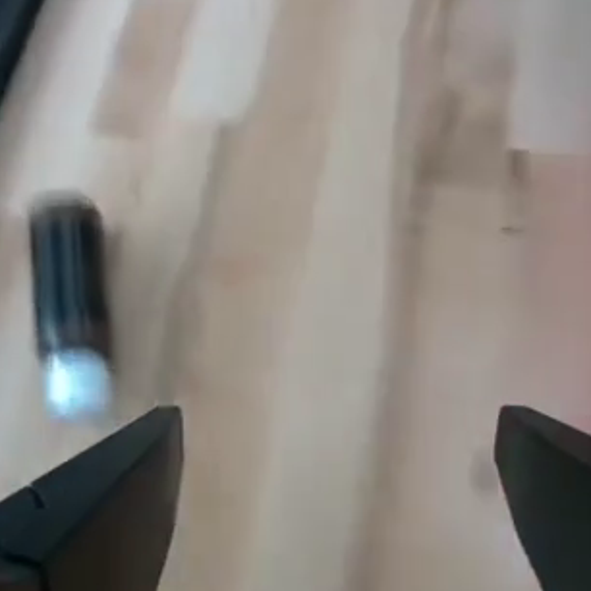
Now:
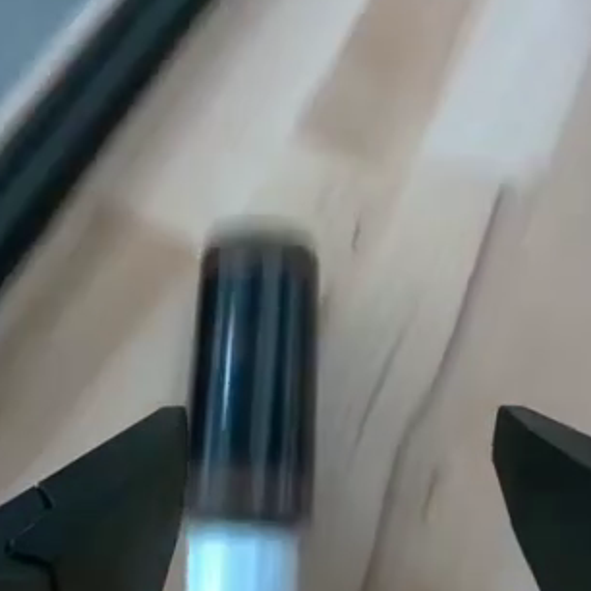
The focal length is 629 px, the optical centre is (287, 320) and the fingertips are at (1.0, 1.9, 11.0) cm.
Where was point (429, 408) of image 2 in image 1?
[193, 274]
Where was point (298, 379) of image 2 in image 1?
[90, 277]
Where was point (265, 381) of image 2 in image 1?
[69, 282]
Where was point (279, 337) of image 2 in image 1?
[73, 258]
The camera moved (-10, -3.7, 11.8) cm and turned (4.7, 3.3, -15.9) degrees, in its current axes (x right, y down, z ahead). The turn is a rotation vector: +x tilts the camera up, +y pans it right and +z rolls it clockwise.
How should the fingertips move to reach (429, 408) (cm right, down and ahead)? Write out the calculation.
Same point in image 1: (193, 274)
Lens distortion: small
Without the rotation = (193, 274) rotated by (-4.7, -3.3, 15.9) degrees = (166, 296)
Parallax in x = 166 - 429 = -263 px
Pixels from centre = 166 - 287 = -121 px
Depth = (focal length * move right - pixels from centre * move ahead) / parallax = (629 * (-10) - (-121) * 11.8) / (-263) = (-6290 - (-1427.8)) / (-263) = -4862.2 / (-263) = 18.5 cm
Right of the camera = (x - centre x) * depth / focal length = (429 - 287) * 18.5 / 629 = 4.2 cm
Down from the camera = (y - centre y) * depth / focal length = (408 - 320) * 18.5 / 629 = 2.6 cm
Offset = (right, down, depth) - fingertips = (4.2, 2.6, 18.5) - (1.0, 1.9, 11.0) = (3.2, 0.7, 7.5) cm
Would the fingertips close on that exact spot? no
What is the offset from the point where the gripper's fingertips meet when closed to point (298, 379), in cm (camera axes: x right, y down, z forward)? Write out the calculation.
Same point in image 1: (90, 277)
Lens distortion: small
Without the rotation = (90, 277) rotated by (-4.7, -3.3, 15.9) degrees = (64, 270)
Parallax in x = 64 - 298 = -234 px
Pixels from centre = 64 - 287 = -223 px
Depth = (focal length * move right - pixels from centre * move ahead) / parallax = (629 * (-10) - (-223) * 11.8) / (-234) = (-6290 - (-2631.4)) / (-234) = -3658.6 / (-234) = 15.6 cm
Right of the camera = (x - centre x) * depth / focal length = (298 - 287) * 15.6 / 629 = 0.3 cm
Down from the camera = (y - centre y) * depth / focal length = (379 - 320) * 15.6 / 629 = 1.5 cm
Offset = (right, down, depth) - fingertips = (0.3, 1.5, 15.6) - (1.0, 1.9, 11.0) = (-0.7, -0.4, 4.6) cm
Would the fingertips close on that exact spot? no
